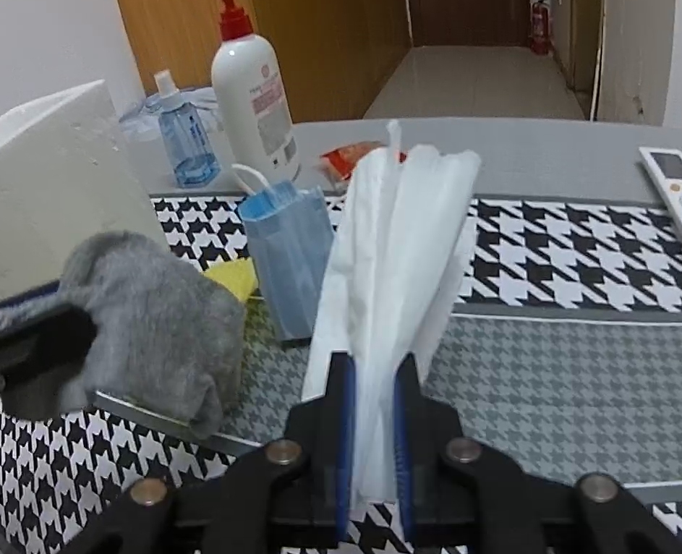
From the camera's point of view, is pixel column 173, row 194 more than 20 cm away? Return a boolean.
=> True
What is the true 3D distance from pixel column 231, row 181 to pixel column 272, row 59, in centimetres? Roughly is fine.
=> 14
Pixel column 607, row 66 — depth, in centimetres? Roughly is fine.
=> 149
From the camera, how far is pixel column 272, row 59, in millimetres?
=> 353
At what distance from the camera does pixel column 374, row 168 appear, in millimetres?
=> 144
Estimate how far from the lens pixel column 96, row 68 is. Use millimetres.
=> 1307
